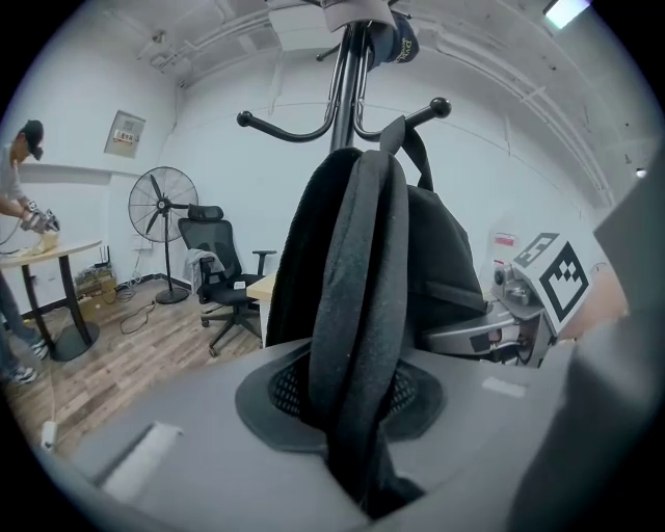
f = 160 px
<question>What's the camera depth reading for the padded black shoulder strap at column 358, row 280? Use a full sentence.</question>
<answer>The distance from the camera to the padded black shoulder strap at column 358, row 280 is 7.4 centimeters.</answer>
<question>How far away from the viewer does the surface at column 275, row 194 sit? Use a full sentence.</question>
<answer>The distance from the camera to the surface at column 275, row 194 is 126.9 centimeters.</answer>
<question>how far past the surface at column 251, row 290 is the surface at column 309, row 121, depth-wise
Use a full sentence.</question>
<answer>With the surface at column 251, row 290 set to zero depth, the surface at column 309, row 121 sits at 74.7 centimeters.</answer>
<question>I wonder if the surface at column 338, row 310 is further away from the camera than the surface at column 480, row 273.</question>
<answer>No.</answer>
<question>Checking: how far is the surface at column 208, row 237 from my camera right now? Use a full sentence.</question>
<answer>The camera is separated from the surface at column 208, row 237 by 113.2 centimeters.</answer>
